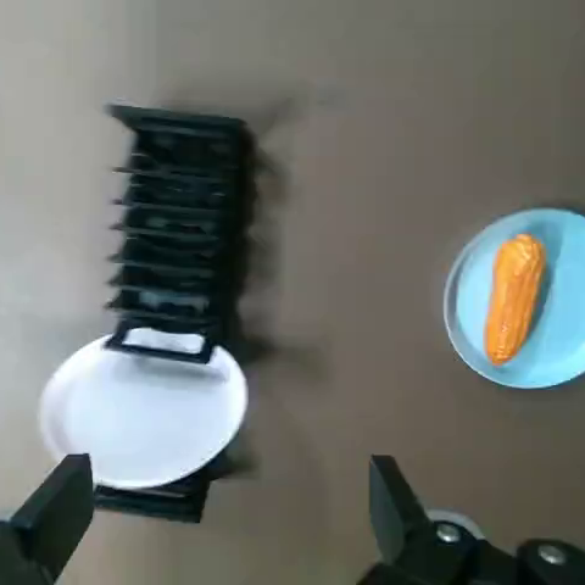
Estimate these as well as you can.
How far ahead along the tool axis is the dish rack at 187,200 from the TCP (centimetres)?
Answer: 32.0 cm
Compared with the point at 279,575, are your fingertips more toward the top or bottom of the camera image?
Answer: top
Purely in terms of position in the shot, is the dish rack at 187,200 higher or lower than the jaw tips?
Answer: higher
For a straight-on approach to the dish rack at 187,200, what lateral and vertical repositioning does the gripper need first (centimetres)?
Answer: 6.4 cm left and 11.0 cm up
